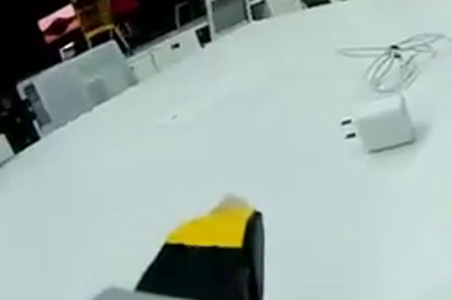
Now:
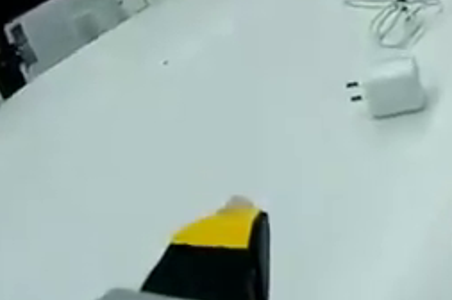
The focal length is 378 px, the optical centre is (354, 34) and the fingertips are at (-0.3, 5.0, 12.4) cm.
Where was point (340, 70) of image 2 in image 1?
[335, 112]
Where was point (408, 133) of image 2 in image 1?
[401, 163]
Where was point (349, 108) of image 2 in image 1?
[344, 145]
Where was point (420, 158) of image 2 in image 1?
[413, 185]
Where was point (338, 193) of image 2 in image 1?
[334, 220]
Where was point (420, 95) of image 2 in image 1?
[409, 128]
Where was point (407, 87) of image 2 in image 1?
[396, 122]
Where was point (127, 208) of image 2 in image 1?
[133, 242]
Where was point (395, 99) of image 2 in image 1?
[386, 133]
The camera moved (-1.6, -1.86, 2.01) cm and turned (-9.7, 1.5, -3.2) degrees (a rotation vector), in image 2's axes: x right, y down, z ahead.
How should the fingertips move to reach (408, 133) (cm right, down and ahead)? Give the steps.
In image 1: (401, 163)
Lens distortion: too large to triangulate
Estimated depth ≈ 25.8 cm
Right of the camera ≈ 3.8 cm
Down from the camera ≈ 6.9 cm
From the fingertips = (right, down, depth) − fingertips = (3.8, 6.9, 25.8) − (-0.3, 5.0, 12.4) = (4.1, 1.9, 13.4) cm
Would the fingertips close on that exact spot? no
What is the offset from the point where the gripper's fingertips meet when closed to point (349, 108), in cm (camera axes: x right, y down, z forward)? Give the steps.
In image 1: (344, 145)
Lens distortion: too large to triangulate
Estimated depth ≈ 30.7 cm
Right of the camera = (x − centre x) × depth / focal length = (349 − 354) × 30.7 / 378 = -0.4 cm
Down from the camera = (y − centre y) × depth / focal length = (108 − 34) × 30.7 / 378 = 6.0 cm
From the fingertips = (right, down, depth) − fingertips = (-0.4, 6.0, 30.7) − (-0.3, 5.0, 12.4) = (-0.1, 1.0, 18.3) cm
Would the fingertips close on that exact spot? no
